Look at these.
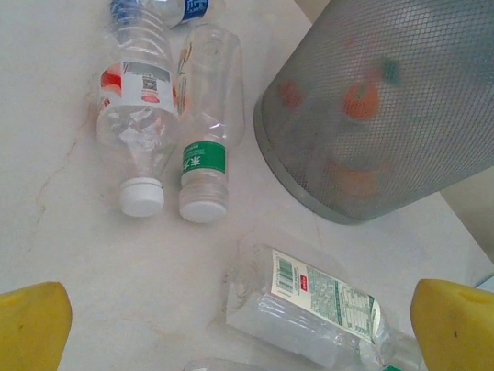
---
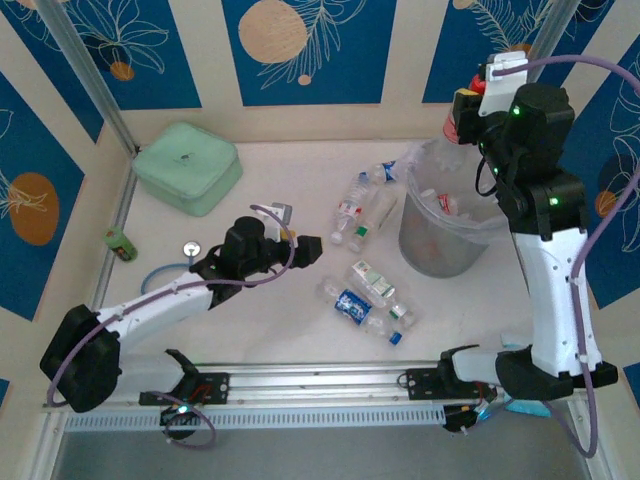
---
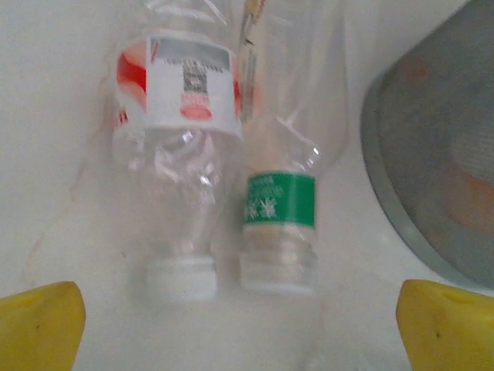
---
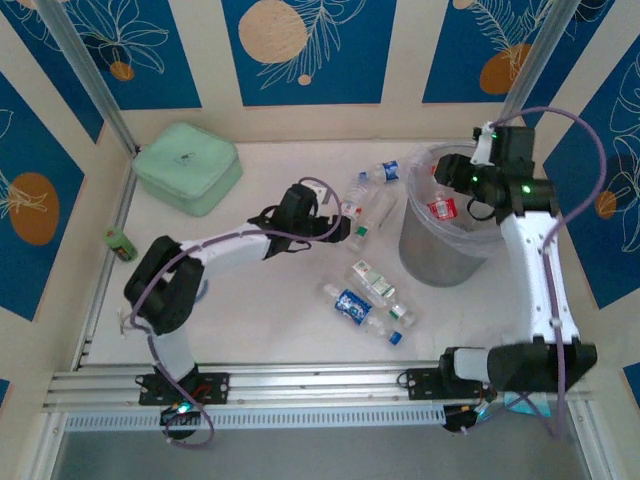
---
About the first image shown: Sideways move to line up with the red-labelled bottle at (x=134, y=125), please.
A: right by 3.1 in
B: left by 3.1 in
B
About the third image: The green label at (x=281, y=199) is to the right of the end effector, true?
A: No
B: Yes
B
